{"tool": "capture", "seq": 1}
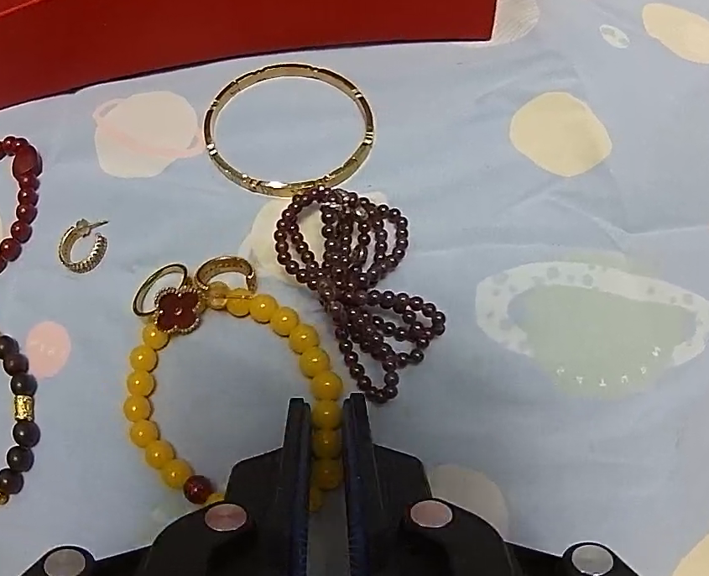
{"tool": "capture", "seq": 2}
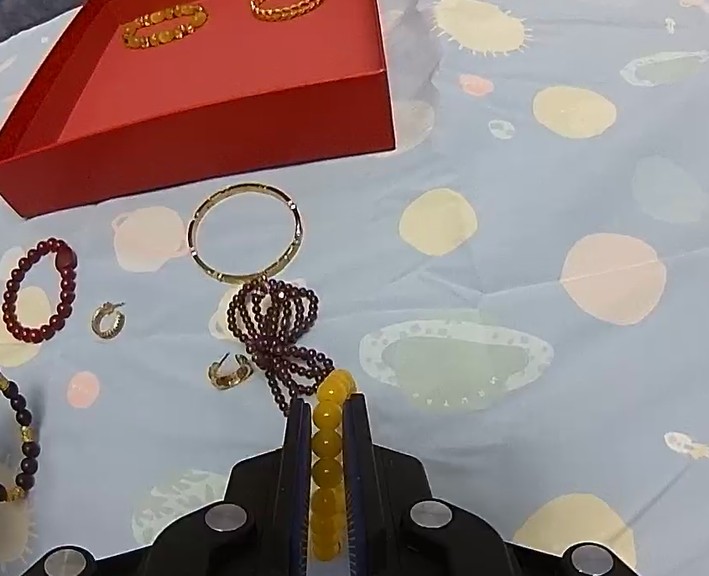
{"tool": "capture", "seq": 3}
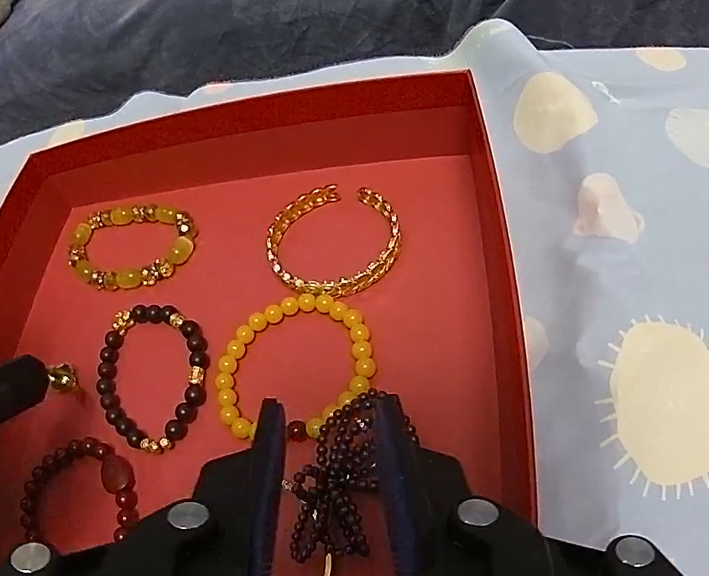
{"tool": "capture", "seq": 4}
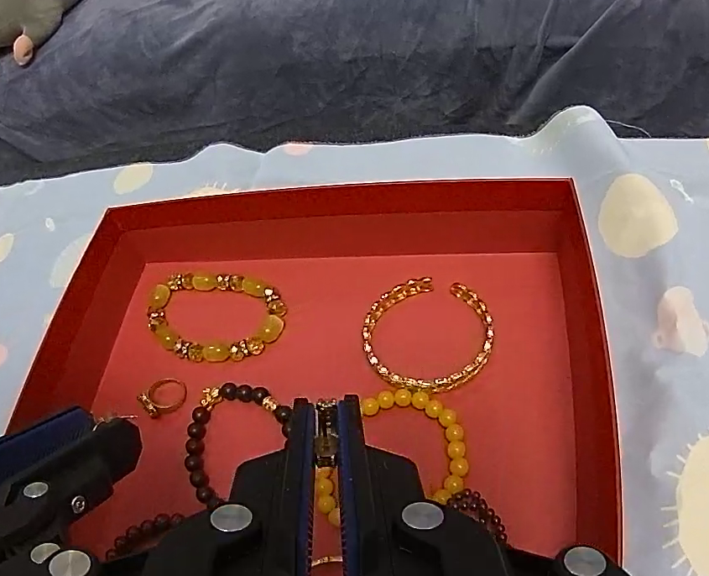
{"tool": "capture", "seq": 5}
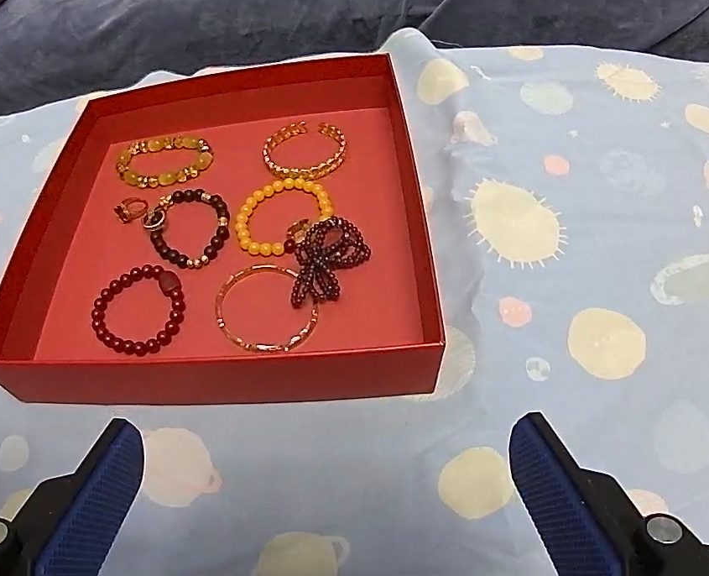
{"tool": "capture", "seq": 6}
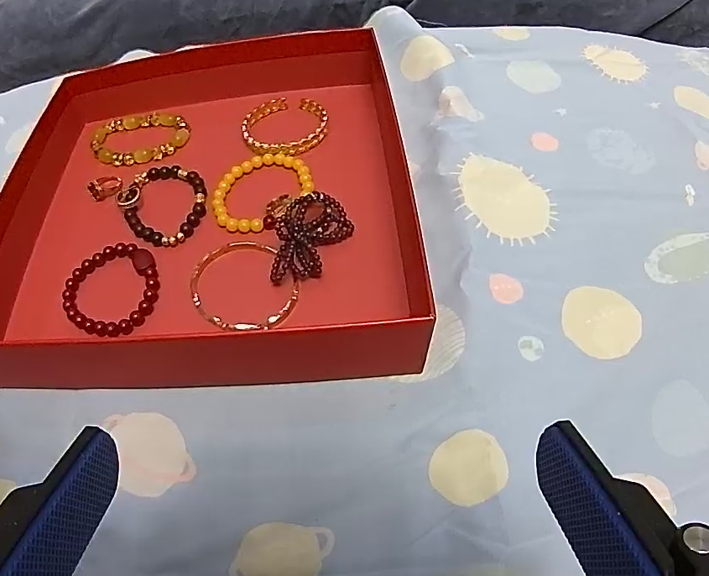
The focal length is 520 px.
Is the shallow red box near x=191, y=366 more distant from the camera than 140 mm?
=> yes
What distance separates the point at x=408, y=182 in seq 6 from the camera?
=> 244 mm or so.
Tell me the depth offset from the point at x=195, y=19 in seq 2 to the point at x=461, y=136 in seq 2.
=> My estimate is -114 mm.
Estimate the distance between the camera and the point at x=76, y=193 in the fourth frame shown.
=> The depth is 367 mm.
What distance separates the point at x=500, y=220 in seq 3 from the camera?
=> About 159 mm.
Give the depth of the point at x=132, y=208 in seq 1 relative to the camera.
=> Somewhere near 162 mm.
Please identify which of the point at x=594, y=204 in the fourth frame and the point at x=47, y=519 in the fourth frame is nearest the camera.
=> I'd say the point at x=47, y=519 in the fourth frame.
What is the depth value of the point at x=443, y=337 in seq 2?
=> I'd estimate 201 mm.
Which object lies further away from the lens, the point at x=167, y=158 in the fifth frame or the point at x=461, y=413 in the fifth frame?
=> That's the point at x=167, y=158 in the fifth frame.
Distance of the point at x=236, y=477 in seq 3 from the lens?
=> Maybe 89 mm.
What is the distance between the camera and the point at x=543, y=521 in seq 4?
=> I'd estimate 176 mm.
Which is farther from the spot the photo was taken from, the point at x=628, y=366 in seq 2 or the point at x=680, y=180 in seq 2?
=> The point at x=680, y=180 in seq 2, by depth.
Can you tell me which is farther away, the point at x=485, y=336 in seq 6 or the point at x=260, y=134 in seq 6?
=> That would be the point at x=260, y=134 in seq 6.
